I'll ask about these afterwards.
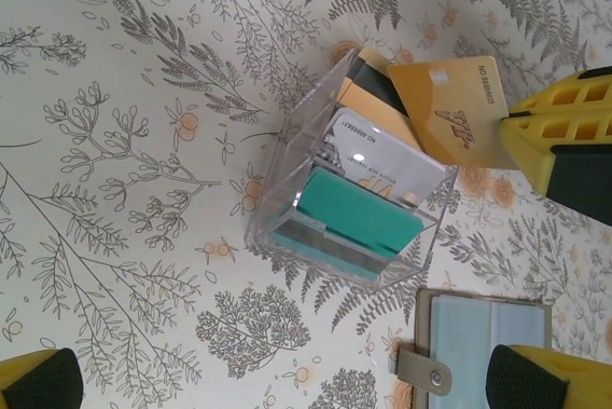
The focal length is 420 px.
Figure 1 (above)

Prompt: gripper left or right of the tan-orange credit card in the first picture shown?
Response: left

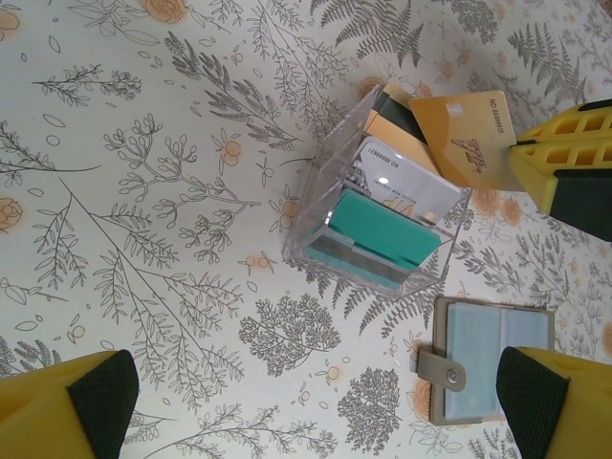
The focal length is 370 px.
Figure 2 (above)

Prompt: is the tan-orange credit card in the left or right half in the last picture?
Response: right

